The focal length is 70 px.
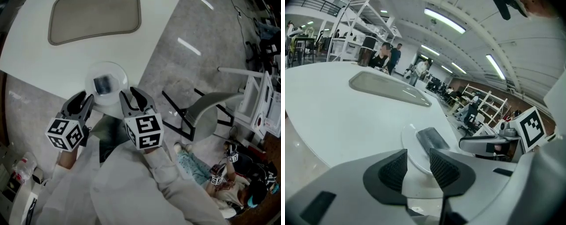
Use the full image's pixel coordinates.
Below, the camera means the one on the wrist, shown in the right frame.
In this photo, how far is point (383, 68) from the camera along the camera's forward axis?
123.5 centimetres

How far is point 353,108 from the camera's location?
0.12m

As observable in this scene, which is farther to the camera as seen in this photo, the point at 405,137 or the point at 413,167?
the point at 405,137

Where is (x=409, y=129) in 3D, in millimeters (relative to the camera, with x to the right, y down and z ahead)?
(-35, 39, 163)

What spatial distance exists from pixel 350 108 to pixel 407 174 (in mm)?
164

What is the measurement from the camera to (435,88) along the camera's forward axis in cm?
479.2

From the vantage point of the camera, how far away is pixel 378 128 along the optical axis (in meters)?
0.12

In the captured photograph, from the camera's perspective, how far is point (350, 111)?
4.35 inches

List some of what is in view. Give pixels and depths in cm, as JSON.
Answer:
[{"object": "plate", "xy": [409, 147], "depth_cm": 12.4}]

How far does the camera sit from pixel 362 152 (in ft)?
0.25

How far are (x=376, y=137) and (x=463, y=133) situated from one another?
273.9 centimetres

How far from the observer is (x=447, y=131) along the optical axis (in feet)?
0.83

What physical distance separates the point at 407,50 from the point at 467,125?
6.21 meters

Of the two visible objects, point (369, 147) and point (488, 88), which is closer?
point (369, 147)

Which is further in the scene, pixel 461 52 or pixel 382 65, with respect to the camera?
pixel 461 52

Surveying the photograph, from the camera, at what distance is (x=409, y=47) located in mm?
4507

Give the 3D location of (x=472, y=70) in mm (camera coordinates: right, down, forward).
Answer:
(2949, -2559, 3881)

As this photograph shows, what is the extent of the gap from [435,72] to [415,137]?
5.51 metres
